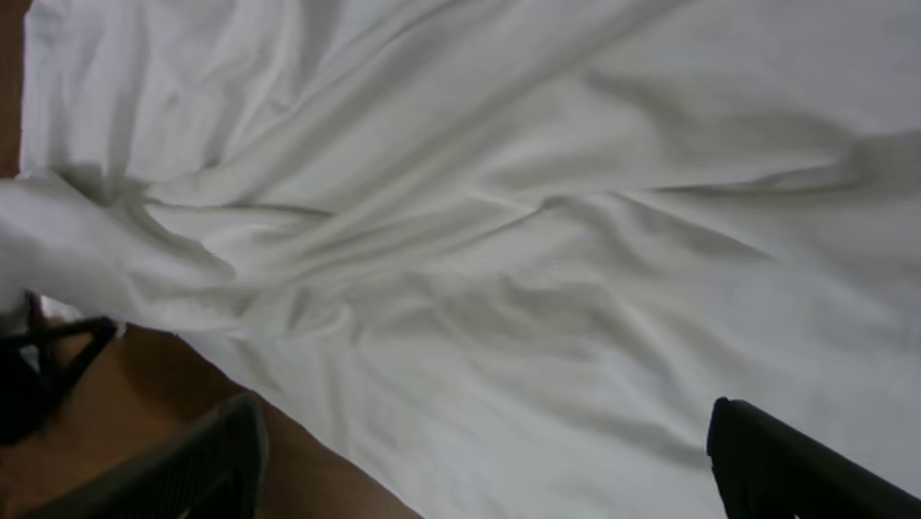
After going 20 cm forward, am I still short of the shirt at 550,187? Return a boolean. false
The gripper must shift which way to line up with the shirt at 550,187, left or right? right
